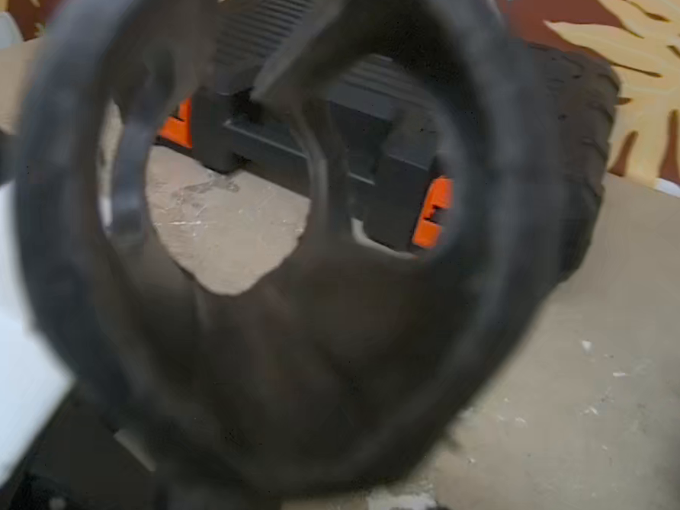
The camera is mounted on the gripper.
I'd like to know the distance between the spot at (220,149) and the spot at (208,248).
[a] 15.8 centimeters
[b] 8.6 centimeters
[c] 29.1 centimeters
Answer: [b]
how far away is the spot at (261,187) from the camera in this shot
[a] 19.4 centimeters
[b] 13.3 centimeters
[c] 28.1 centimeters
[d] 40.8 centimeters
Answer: [d]
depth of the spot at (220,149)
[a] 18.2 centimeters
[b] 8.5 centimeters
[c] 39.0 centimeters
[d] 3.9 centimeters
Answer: [c]
